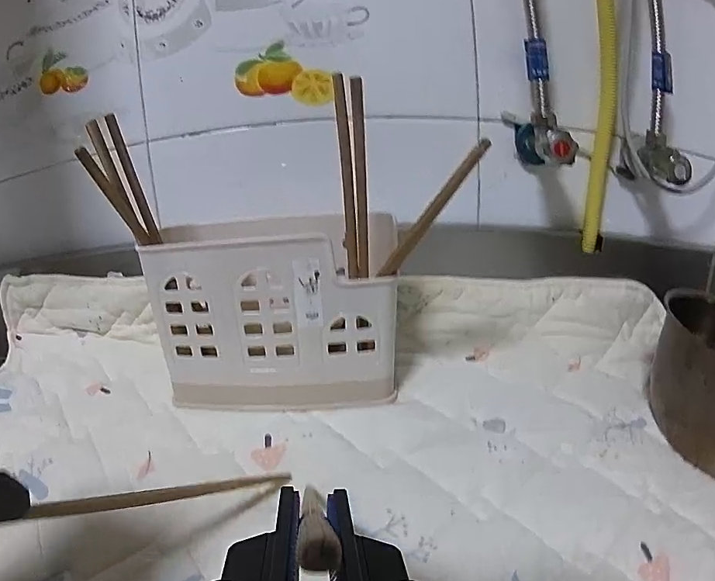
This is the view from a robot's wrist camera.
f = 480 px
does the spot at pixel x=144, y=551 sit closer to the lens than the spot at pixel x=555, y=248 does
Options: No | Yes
Yes

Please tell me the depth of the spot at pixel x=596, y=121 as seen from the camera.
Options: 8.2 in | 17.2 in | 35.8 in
17.2 in

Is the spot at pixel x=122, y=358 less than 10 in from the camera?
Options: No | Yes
No

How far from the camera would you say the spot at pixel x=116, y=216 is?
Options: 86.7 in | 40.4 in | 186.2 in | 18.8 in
18.8 in

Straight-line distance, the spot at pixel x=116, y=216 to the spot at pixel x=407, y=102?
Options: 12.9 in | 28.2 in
12.9 in

